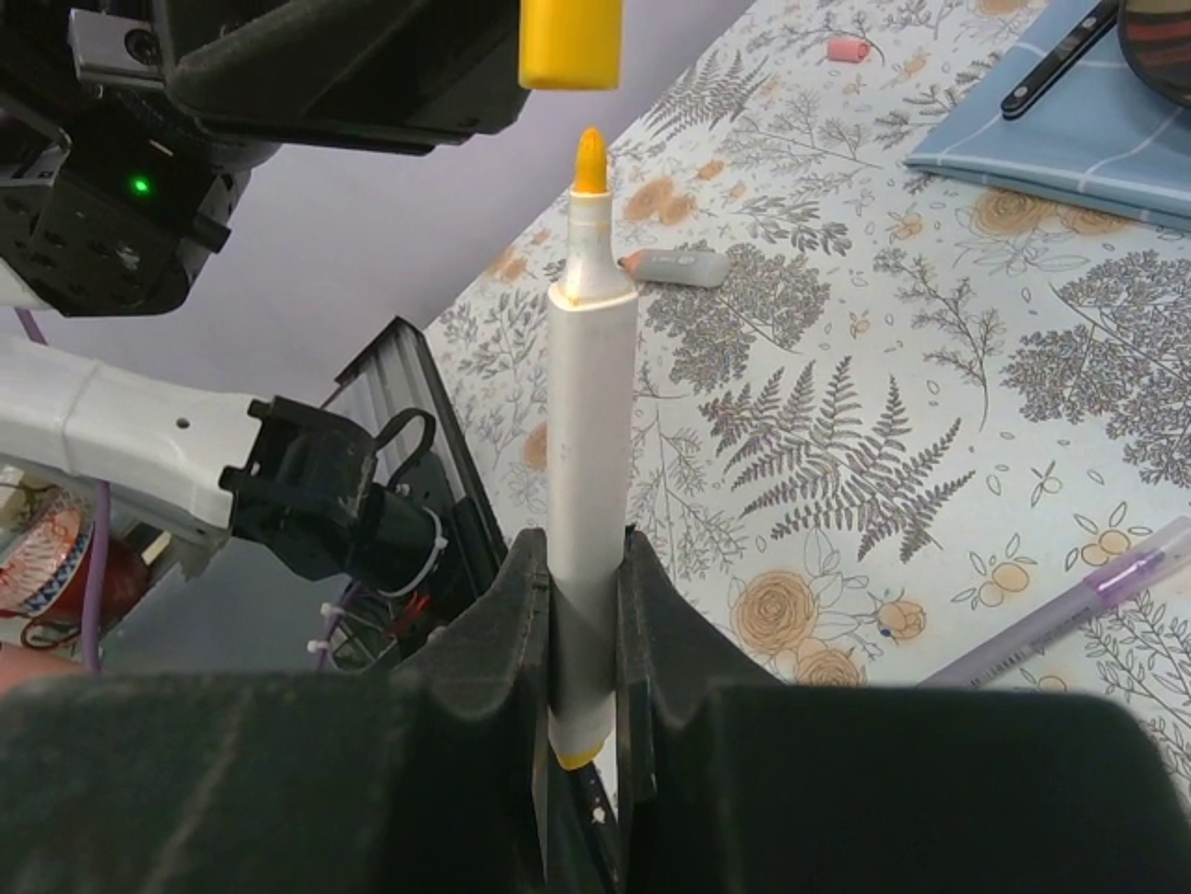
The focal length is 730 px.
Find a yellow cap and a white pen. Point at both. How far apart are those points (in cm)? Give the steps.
Yellow cap: pixel (568, 36), depth ≈ 8.3 cm
White pen: pixel (592, 302), depth ≈ 9.5 cm
Difference in the image plane ≈ 2.8 cm
Depth difference = 9.5 - 8.3 = 1.2 cm
Total distance = sqrt(difference in the image plane^2 + depth difference^2) = sqrt(2.8^2 + 1.2^2) = 3.0 cm
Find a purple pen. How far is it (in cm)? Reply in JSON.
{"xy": [990, 665], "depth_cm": 26.2}
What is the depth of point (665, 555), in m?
0.39
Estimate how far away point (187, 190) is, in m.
0.23
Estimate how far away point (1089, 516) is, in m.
0.27
